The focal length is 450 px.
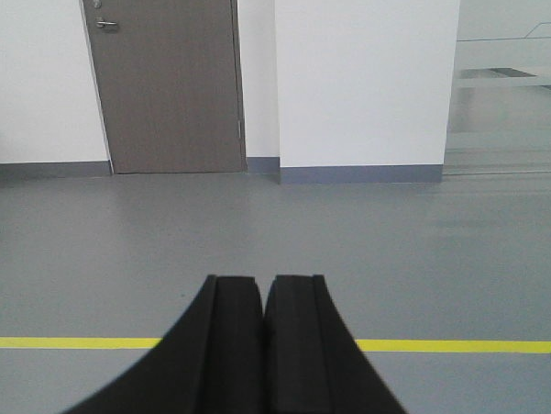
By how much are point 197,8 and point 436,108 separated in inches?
58.37

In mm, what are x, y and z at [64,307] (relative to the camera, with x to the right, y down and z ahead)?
(-773, 366, 1675)

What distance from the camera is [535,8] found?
242.2cm

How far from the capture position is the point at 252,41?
8.756 ft

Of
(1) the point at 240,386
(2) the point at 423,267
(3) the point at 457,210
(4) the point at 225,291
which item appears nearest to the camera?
(1) the point at 240,386

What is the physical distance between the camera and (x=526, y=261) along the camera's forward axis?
184.8 cm

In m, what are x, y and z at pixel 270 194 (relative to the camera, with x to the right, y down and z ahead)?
(-0.027, -0.074, 2.617)

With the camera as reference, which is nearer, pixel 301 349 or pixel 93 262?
pixel 301 349

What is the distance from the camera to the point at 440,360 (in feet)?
4.463

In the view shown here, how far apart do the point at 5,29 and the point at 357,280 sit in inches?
100.29

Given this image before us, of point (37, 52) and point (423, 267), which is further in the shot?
point (37, 52)

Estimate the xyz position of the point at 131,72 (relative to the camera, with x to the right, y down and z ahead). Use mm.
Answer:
(-887, -831, 2763)

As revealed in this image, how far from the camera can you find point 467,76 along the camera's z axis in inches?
100.90

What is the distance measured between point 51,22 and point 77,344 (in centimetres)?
206.9

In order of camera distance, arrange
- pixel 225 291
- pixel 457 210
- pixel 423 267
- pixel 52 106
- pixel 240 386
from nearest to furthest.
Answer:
1. pixel 240 386
2. pixel 225 291
3. pixel 423 267
4. pixel 457 210
5. pixel 52 106

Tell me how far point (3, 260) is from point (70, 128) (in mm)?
1173

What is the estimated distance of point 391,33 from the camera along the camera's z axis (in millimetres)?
2395

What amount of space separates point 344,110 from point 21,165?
2.170 m

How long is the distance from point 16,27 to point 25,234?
4.363 feet

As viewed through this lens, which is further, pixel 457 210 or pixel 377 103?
pixel 377 103

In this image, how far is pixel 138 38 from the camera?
268.0cm

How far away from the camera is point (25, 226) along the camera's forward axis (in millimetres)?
2346

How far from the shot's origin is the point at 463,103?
2.621m
